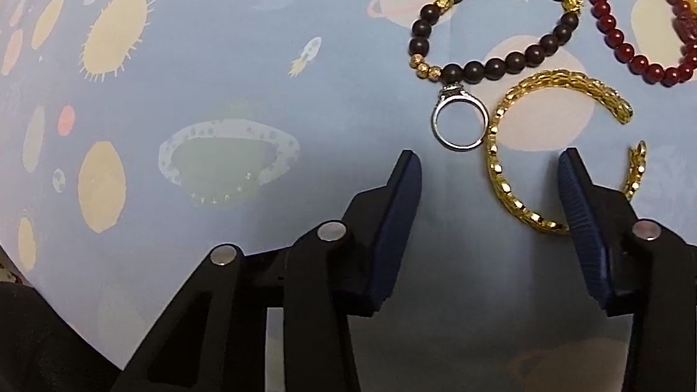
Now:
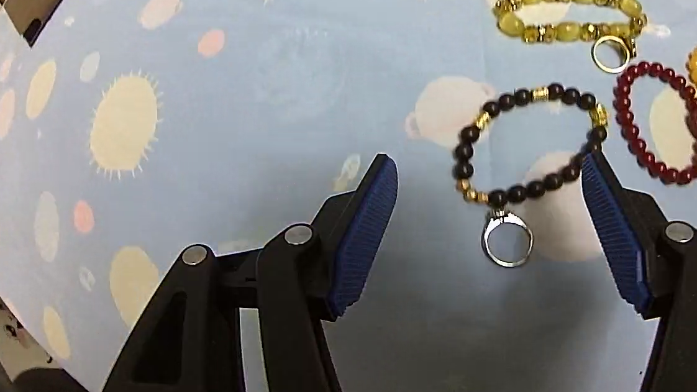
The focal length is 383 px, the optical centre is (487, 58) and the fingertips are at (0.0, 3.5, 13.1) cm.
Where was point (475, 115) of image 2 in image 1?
out of view
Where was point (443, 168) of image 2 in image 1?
[399, 46]
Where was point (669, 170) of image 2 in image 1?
[651, 66]
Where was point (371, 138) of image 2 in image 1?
[335, 20]
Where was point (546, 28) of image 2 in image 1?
out of view
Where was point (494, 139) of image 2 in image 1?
[456, 22]
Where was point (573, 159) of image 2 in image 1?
[539, 41]
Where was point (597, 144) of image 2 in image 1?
[568, 29]
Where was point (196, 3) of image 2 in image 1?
out of view
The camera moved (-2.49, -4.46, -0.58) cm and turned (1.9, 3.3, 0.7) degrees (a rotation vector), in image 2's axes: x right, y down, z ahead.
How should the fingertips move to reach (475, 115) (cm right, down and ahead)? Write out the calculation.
Match in image 1: out of view, so can't triangulate
Estimated depth ≈ 16.8 cm
Right of the camera = (x - centre x) * depth / focal length = (475 - 487) * 16.8 / 383 = -0.5 cm
Down from the camera = (y - centre y) * depth / focal length = (115 - 58) * 16.8 / 383 = 2.5 cm
From the fingertips = (right, down, depth) - fingertips = (-0.5, 2.5, 16.8) - (0.0, 3.5, 13.1) = (-0.5, -1.0, 3.7) cm
Is that point where the fingertips would close? no
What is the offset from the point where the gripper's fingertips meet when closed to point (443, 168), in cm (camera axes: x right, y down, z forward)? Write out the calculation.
Match in image 1: (399, 46)
Lens distortion: small
Without the rotation = (399, 46) rotated by (-1.9, -3.3, -0.7) degrees = (375, 60)
Disparity in y = 60 - 168 = -108 px
Pixels from centre = 60 - 58 = 2 px
Depth = (focal length * move down - pixels from centre * move ahead) / disparity = (383 * (-4.46) - 2 * (-0.58)) / (-108) = (-1708.18 - (-1.16)) / (-108) = -1707.02 / (-108) = 15.8 cm
Right of the camera ≈ -1.9 cm
Down from the camera ≈ 4.7 cm
From the fingertips = (right, down, depth) - fingertips = (-1.9, 4.7, 15.8) - (0.0, 3.5, 13.1) = (-1.9, 1.2, 2.7) cm
Is that point where the fingertips would close? no
